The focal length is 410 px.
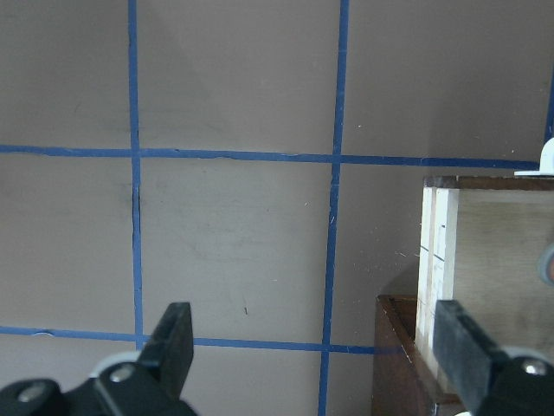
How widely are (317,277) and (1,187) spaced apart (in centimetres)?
40.6

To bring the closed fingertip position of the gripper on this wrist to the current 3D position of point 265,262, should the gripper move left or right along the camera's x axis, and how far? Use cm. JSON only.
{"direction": "left", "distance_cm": 3.4}

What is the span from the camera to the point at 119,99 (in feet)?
1.56

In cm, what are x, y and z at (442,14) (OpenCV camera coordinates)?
(17.6, -21.3, 44.7)

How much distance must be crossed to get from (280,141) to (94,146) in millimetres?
223

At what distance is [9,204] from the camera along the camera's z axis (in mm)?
501

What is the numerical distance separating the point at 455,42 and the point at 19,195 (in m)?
0.55

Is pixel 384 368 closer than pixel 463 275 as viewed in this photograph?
No

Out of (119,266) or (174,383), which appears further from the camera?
(119,266)

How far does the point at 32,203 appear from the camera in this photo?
1.639 feet

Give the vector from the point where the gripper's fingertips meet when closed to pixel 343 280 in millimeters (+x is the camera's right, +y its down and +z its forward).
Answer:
(61, 51, 338)

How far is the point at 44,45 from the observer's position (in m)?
0.47

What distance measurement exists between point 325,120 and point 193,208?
7.45 inches

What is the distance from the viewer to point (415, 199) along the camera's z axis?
0.48m

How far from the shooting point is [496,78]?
1.492 feet

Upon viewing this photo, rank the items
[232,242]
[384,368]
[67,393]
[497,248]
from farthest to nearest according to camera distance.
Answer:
[232,242] → [384,368] → [497,248] → [67,393]

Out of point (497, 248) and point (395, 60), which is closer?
point (497, 248)

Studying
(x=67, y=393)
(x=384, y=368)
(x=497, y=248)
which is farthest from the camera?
(x=384, y=368)

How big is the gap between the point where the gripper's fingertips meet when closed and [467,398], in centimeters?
6.2

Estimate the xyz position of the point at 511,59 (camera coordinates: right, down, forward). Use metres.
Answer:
(0.254, -0.165, 0.451)

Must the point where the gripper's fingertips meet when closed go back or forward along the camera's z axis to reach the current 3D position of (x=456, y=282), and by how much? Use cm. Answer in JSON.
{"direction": "forward", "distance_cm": 20.5}

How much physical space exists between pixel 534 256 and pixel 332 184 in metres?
0.22

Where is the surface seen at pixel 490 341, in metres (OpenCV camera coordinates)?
(0.057, 0.037, 0.111)

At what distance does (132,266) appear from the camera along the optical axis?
19.95 inches

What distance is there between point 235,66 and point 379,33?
16.7cm

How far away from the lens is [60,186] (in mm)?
495

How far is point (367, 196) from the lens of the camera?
0.48m
